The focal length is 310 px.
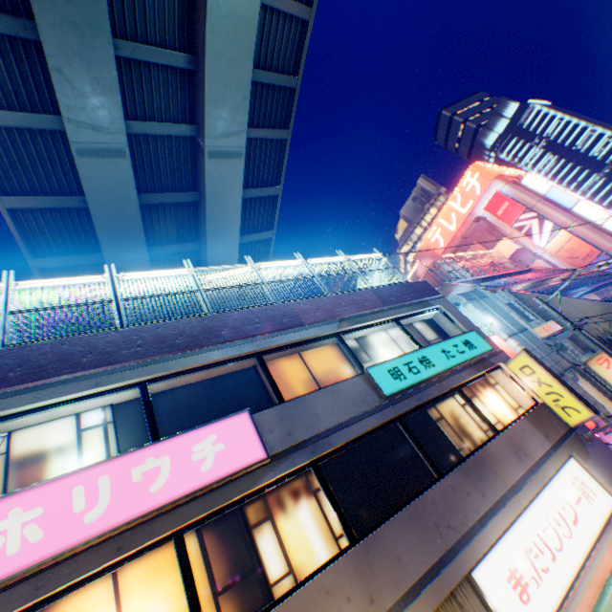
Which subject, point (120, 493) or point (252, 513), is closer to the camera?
point (120, 493)

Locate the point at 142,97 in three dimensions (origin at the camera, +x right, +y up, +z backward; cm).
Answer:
(-735, 942, -1380)

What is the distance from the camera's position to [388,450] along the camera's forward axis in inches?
308

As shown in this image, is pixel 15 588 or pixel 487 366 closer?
pixel 15 588

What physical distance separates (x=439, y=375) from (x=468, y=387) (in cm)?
175

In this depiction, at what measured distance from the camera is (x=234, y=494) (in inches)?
218

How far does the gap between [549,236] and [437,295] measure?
3292 cm

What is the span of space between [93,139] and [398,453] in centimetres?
1622

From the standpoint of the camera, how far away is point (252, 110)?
1650 centimetres

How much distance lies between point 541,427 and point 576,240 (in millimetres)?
35176

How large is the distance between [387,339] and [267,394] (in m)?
5.03

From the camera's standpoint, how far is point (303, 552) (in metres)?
5.74

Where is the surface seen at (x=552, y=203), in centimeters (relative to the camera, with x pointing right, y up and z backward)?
(2927, 1222, -3638)

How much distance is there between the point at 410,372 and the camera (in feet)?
29.7

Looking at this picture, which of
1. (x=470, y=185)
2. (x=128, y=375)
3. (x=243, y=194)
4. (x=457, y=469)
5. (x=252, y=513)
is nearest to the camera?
(x=252, y=513)

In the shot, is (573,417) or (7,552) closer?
(7,552)

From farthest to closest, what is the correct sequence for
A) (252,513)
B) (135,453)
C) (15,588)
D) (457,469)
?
1. (457,469)
2. (252,513)
3. (135,453)
4. (15,588)

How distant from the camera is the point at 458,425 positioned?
905 centimetres

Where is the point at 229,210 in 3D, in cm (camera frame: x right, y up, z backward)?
(-450, 563, -1811)

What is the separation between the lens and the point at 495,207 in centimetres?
3984

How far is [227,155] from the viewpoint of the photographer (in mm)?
15797

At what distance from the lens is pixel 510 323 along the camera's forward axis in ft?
52.3

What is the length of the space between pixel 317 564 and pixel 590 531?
6739 mm
